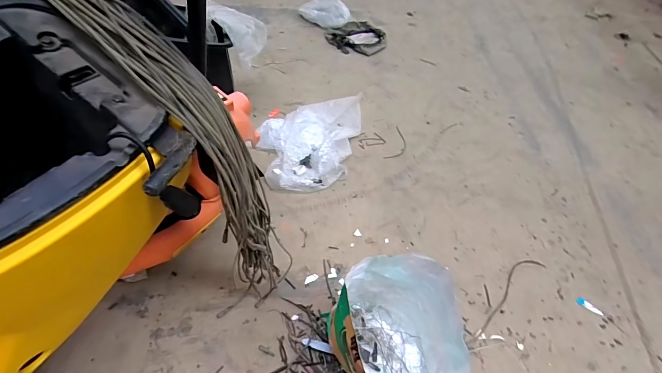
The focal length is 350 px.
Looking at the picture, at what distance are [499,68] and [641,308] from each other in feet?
3.70

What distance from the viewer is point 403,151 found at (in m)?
1.20

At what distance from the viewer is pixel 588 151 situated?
1.22m

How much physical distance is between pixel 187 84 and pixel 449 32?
1.74 m

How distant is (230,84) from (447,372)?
3.251 feet

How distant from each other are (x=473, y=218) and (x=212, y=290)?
72.3 cm

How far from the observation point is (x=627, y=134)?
1270 millimetres

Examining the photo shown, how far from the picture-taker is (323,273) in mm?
883

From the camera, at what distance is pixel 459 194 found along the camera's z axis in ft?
3.47

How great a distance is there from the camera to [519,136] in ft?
4.18

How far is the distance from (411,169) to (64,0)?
37.15 inches

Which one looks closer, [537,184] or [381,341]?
[381,341]

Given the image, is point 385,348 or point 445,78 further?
point 445,78

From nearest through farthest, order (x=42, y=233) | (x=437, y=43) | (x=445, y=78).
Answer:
1. (x=42, y=233)
2. (x=445, y=78)
3. (x=437, y=43)

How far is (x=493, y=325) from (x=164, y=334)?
2.449 feet

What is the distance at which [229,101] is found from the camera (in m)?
0.74

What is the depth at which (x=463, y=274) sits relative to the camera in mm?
900

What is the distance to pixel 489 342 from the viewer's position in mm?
788

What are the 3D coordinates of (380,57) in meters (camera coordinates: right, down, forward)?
(0.227, -0.592, 1.620)

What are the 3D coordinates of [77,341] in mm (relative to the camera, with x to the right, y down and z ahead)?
(-550, 335, 763)

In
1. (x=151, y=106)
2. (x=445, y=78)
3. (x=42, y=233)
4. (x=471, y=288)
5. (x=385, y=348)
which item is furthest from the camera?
(x=445, y=78)

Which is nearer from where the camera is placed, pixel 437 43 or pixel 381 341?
pixel 381 341

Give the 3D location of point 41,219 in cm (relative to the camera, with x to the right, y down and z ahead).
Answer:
(-26.9, 3.1, 32.6)
